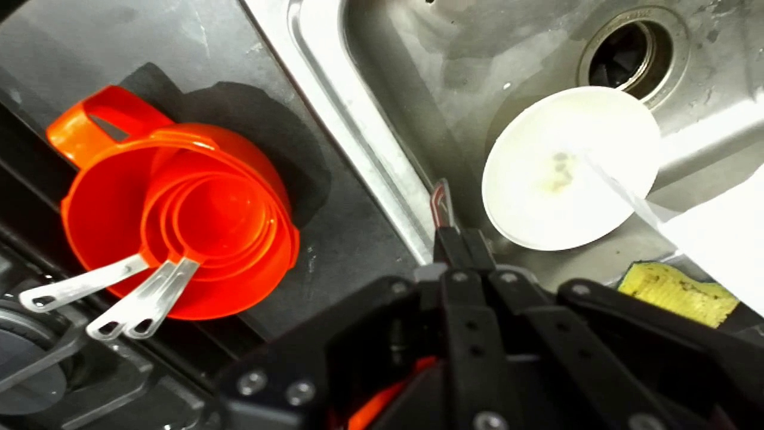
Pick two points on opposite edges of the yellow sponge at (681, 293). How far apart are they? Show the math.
Physical span ≈ 10.8 cm
Endpoints: (626, 272), (732, 312)
Span in the image = √((732 − 626)² + (312 − 272)²) = 113 px
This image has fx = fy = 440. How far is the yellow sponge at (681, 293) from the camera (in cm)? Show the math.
Depth = focal length × physical span / span in the image = 440 × 10.8 / 113 = 42.1 cm
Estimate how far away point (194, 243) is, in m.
0.308
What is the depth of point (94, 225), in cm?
28.8
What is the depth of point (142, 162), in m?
0.312
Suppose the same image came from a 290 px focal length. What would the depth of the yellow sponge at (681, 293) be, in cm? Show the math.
Depth = focal length × physical span / span in the image = 290 × 10.8 / 113 = 27.7 cm
